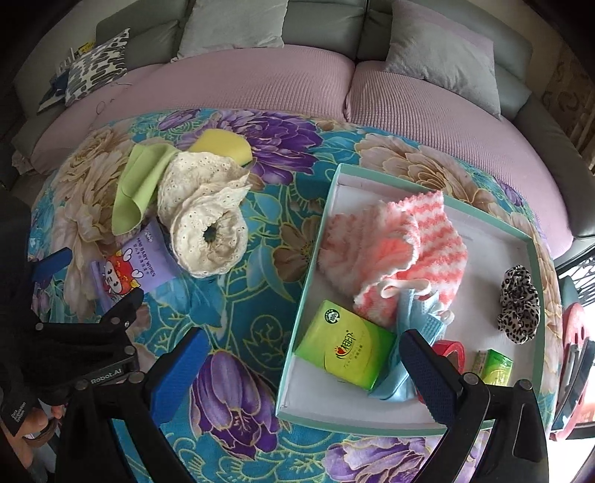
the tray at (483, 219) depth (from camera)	21 centimeters.
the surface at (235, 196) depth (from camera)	18 centimeters.
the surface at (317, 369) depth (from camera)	17 centimeters.
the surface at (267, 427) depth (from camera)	15 centimeters.
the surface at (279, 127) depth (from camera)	28 centimeters.
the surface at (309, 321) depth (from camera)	18 centimeters.
